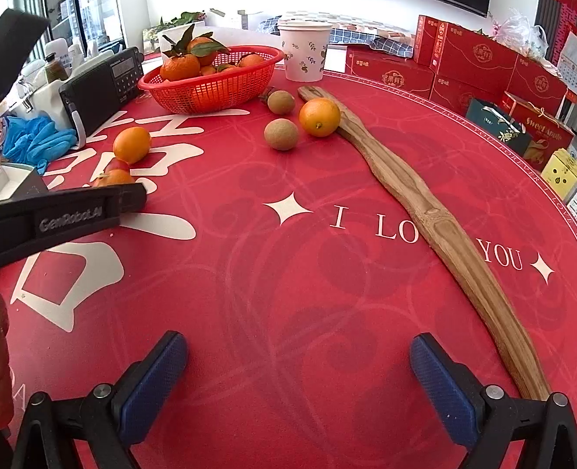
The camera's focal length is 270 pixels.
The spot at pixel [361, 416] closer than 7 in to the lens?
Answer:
yes
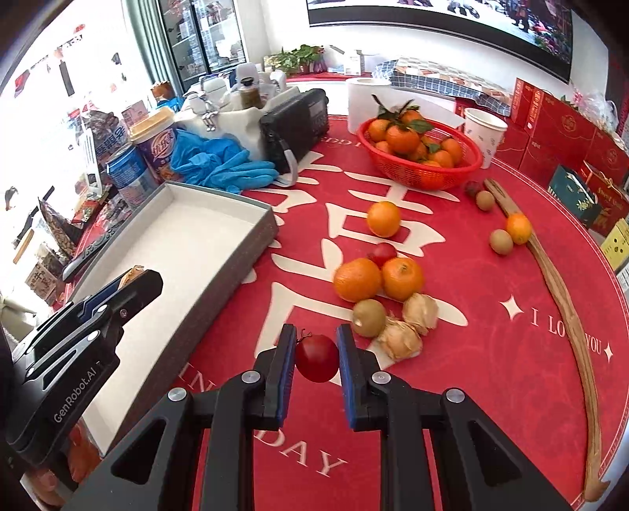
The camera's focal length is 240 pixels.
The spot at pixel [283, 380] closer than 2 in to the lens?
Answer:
no
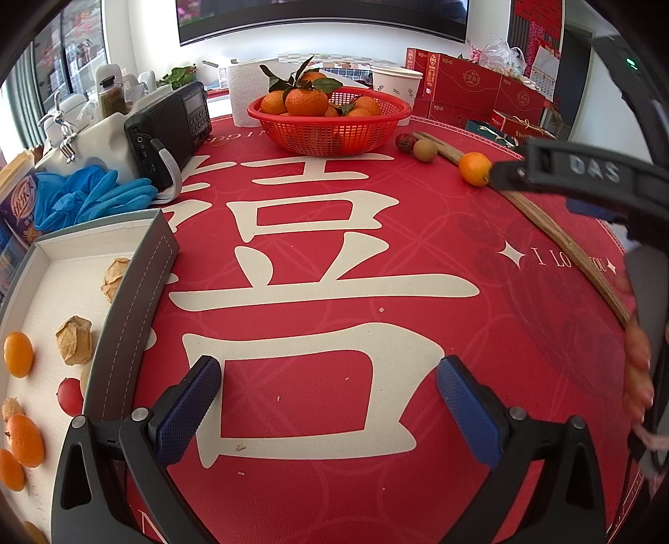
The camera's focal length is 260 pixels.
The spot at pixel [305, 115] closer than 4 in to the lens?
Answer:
no
